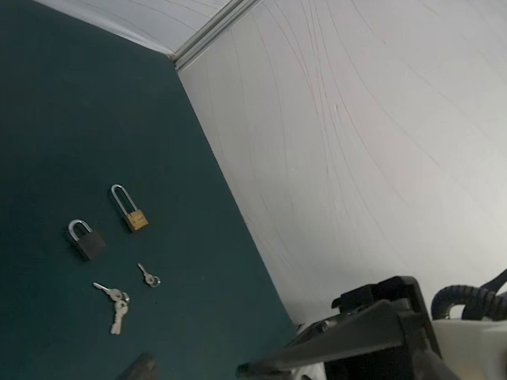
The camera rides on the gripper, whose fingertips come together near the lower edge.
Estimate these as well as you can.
The gap between the jaw tips and the dark padlock located at [87, 240] is about 39.5 cm.
The gap between the jaw tips and the brass padlock located at [133, 216] is about 44.3 cm.
